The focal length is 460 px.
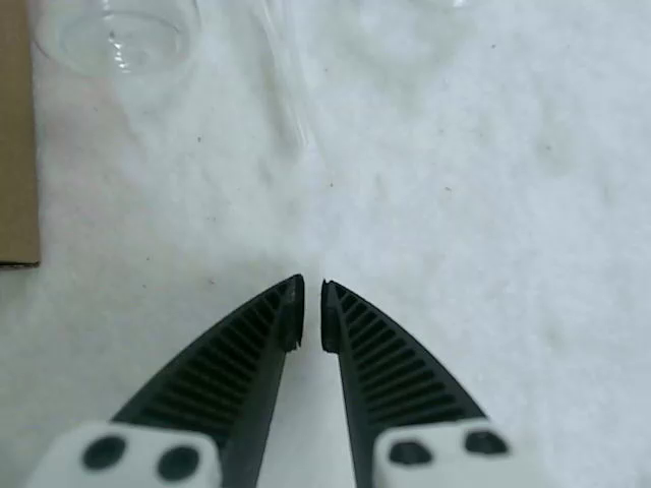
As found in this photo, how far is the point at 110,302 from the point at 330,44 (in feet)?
0.46

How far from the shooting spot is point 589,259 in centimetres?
21.2

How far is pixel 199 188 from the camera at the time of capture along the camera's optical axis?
0.620 ft

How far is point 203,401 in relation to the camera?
92 mm

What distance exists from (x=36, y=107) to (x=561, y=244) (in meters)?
0.23

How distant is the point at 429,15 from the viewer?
0.711ft

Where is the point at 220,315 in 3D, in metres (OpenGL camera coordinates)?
(-0.039, -0.030, -0.180)

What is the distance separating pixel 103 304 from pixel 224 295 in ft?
0.14

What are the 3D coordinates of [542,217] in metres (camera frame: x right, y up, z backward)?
(0.102, 0.010, -0.211)

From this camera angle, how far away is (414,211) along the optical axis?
0.664 ft

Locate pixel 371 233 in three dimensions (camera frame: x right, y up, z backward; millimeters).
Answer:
(22, 3, -197)

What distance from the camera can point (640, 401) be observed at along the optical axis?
0.676 feet

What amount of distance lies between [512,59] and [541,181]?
6.0 cm

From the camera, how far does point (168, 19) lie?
18.3 cm

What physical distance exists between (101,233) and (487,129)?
0.17m

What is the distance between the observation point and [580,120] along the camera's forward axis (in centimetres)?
22.1

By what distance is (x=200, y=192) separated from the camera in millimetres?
189

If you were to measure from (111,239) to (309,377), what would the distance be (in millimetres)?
94
